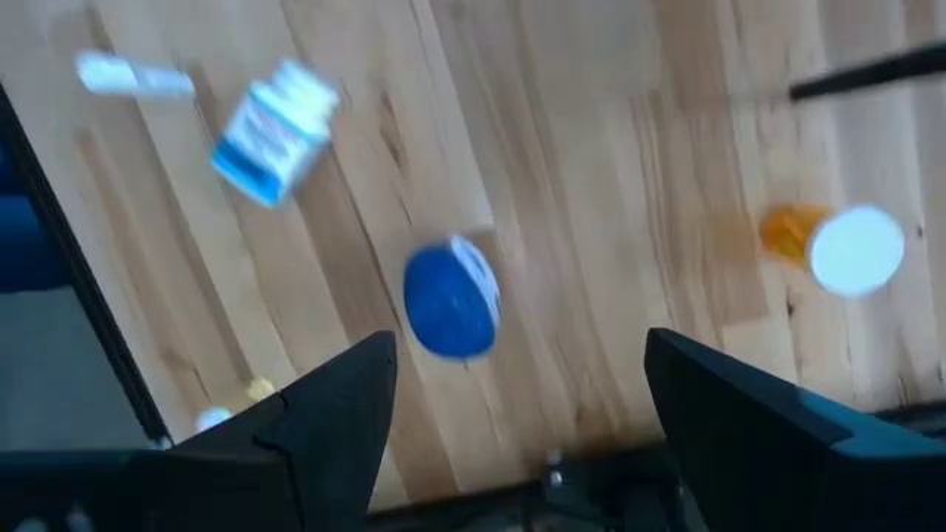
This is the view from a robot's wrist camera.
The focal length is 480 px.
[request] Rotating the image by a half turn, which half holds the blue-labelled white bottle near (x=274, y=129), right or left?
[reply] right
[request] Always grabbing the leftmost remaining item in view, which of the blue-labelled white bottle near (x=274, y=129) or the squat blue bottle near (x=453, y=300) gets picked second?
[reply] the squat blue bottle
[request] Suppose the orange bottle near (x=832, y=243) is dragged straight away from the squat blue bottle near (x=453, y=300). Which way does it move in the camera's view, left or right?
[reply] right
